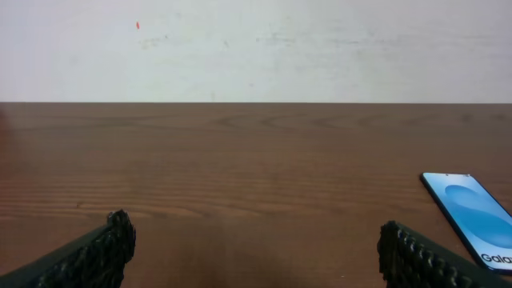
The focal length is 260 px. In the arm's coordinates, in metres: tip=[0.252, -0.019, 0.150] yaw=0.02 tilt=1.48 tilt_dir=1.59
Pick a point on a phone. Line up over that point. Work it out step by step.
Phone: at (478, 218)
Spot straight below the gripper: below the image
Error right in the image ≈ 0.269 m
Error up in the image ≈ 0.153 m
Image right, in the arm's axes = (cos(yaw), sin(yaw)) = (cos(0.02), sin(0.02)) = (1.000, 0.020)
Image up, in the arm's axes = (-sin(yaw), cos(yaw)) = (-0.020, 1.000)
Move = error right * image right + error up * image up = 0.269 * (1.000, 0.020) + 0.153 * (-0.020, 1.000) = (0.266, 0.158) m
New position = tip + move = (0.252, -0.019) + (0.266, 0.158) = (0.518, 0.139) m
Distance to move = sqrt(0.266^2 + 0.158^2) = 0.309 m
Lined up before the move (within 0.02 m)? 0.309 >= 0.02, so no
